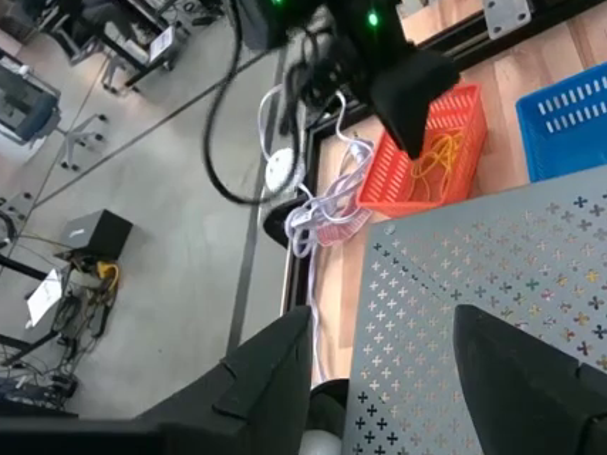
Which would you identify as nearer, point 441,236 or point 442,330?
point 442,330

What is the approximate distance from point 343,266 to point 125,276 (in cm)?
275.9

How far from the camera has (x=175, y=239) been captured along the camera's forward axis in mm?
2831

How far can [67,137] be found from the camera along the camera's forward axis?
5167 millimetres

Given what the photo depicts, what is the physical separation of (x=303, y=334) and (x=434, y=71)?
30.3 centimetres

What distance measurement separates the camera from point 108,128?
190.72 inches

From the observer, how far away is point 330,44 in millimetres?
374

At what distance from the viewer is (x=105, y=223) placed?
3.248m

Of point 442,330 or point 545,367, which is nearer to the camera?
point 545,367

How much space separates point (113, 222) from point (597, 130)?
326.7 cm

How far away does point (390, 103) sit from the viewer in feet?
1.120

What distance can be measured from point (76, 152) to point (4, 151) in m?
1.053

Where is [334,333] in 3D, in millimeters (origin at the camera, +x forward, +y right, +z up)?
(513, 36, -119)

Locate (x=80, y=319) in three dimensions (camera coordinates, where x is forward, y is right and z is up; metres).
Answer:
(3.113, -1.447, -0.602)

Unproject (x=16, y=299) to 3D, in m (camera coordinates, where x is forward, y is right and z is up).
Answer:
(3.716, -2.203, -0.558)

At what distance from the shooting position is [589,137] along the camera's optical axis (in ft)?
1.373

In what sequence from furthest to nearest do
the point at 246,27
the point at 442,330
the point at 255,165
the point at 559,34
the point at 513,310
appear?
1. the point at 255,165
2. the point at 559,34
3. the point at 246,27
4. the point at 442,330
5. the point at 513,310

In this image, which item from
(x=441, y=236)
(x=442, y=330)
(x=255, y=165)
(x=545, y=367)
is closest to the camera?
(x=545, y=367)

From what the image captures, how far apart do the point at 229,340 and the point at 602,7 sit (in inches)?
73.13

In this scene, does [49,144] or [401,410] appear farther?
[49,144]

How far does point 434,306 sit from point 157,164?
354.4 cm

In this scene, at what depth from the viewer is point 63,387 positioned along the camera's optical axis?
2781 millimetres

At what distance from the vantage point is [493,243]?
0.286 meters
